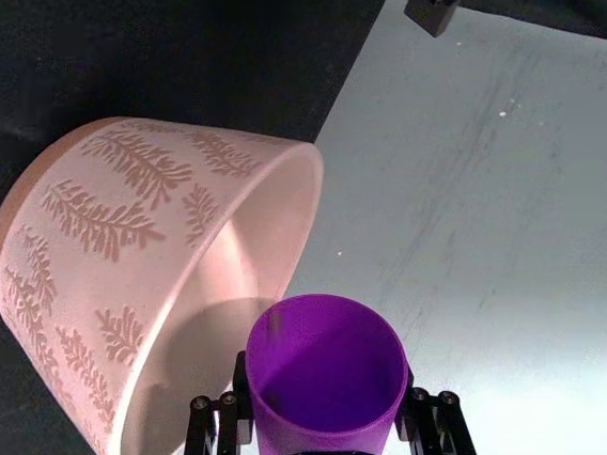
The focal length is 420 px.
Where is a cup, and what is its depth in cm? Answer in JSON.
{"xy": [148, 237], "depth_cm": 10.9}
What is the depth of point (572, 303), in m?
0.64
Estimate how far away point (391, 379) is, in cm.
14.7
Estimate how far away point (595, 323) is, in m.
0.63
